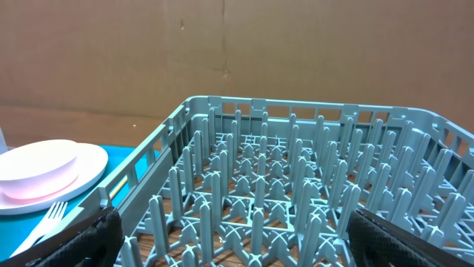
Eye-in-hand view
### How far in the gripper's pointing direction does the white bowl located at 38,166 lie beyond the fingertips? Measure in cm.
23.6 cm

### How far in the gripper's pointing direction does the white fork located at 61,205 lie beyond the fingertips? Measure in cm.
18.9 cm

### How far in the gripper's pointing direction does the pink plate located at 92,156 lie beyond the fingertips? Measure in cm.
29.5 cm

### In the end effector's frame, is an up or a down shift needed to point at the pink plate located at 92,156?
down

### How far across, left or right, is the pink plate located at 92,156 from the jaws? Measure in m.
0.255 m to the left

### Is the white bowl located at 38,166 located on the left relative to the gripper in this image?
yes

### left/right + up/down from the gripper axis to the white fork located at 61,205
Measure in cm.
24.5 cm to the left, then 16.1 cm down

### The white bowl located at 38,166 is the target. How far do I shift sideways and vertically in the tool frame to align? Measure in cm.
30.2 cm to the left, then 12.7 cm down

